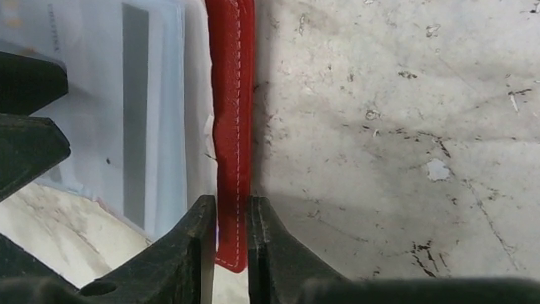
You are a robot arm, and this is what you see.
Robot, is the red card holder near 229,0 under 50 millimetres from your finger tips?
No.
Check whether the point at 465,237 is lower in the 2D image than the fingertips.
Yes.
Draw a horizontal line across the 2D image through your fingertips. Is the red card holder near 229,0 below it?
No.
